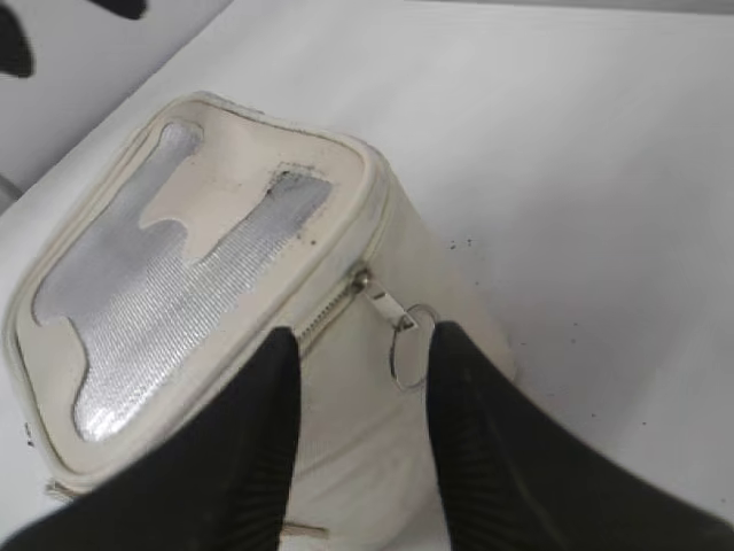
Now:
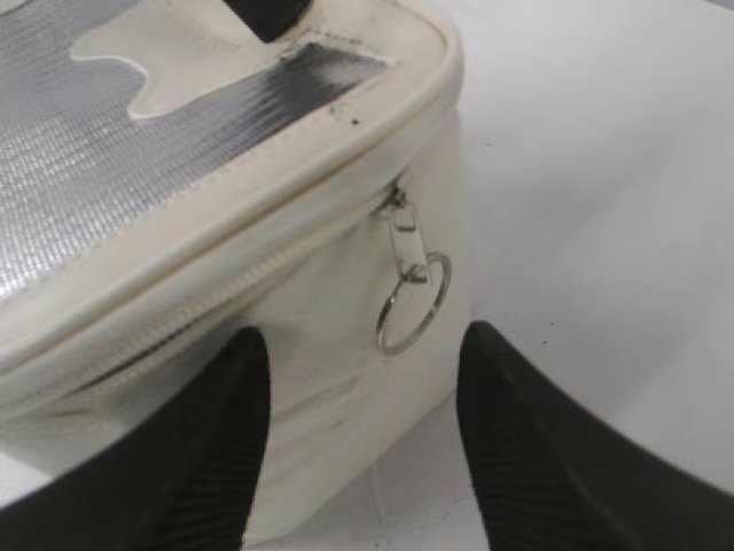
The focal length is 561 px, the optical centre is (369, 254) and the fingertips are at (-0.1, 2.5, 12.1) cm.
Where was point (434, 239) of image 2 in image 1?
[423, 294]
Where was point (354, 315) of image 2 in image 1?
[373, 369]
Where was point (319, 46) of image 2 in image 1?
[289, 174]
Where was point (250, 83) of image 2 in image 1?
[251, 218]
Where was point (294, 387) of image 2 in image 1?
[348, 424]
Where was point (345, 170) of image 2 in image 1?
[312, 276]
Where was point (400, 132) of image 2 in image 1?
[341, 240]
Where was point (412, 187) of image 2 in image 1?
[378, 264]
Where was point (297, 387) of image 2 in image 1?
[351, 424]
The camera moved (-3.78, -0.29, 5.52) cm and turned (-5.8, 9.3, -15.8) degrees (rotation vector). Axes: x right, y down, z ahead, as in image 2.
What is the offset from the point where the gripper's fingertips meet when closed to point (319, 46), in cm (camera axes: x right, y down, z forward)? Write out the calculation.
Same point in image 1: (289, 174)
Lens distortion: small
With the camera's turn undone = (289, 174) rotated by (5.8, -9.3, 15.8) degrees = (226, 79)
Disparity in x = 226 - 319 = -93 px
Pixels from centre = 226 - 369 = -143 px
Depth = (focal length · move right - pixels from centre · move ahead) / disparity = (561 · (-3.78) - (-143) · 5.52) / (-93) = (-2120.58 - (-789.36)) / (-93) = -1331.22 / (-93) = 14.3 cm
Right of the camera = (x - centre x) · depth / focal length = (319 - 369) · 14.3 / 561 = -1.3 cm
Down from the camera = (y - centre y) · depth / focal length = (46 - 254) · 14.3 / 561 = -5.3 cm
From the fingertips = (right, down, depth) - fingertips = (-1.3, -5.3, 14.3) - (-0.1, 2.5, 12.1) = (-1.2, -7.8, 2.2) cm
Between the fingers? no
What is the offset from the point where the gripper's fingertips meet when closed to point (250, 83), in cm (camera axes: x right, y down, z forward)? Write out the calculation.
Same point in image 1: (251, 218)
Lens distortion: small
With the camera's turn undone = (251, 218) rotated by (5.8, -9.3, 15.8) degrees = (174, 112)
Disparity in x = 174 - 250 = -76 px
Pixels from centre = 174 - 369 = -195 px
Depth = (focal length · move right - pixels from centre · move ahead) / disparity = (561 · (-3.78) - (-195) · 5.52) / (-76) = (-2120.58 - (-1076.4)) / (-76) = -1044.18 / (-76) = 13.7 cm
Right of the camera = (x - centre x) · depth / focal length = (250 - 369) · 13.7 / 561 = -2.9 cm
Down from the camera = (y - centre y) · depth / focal length = (83 - 254) · 13.7 / 561 = -4.2 cm
From the fingertips = (right, down, depth) - fingertips = (-2.9, -4.2, 13.7) - (-0.1, 2.5, 12.1) = (-2.8, -6.7, 1.6) cm
Between the fingers? no
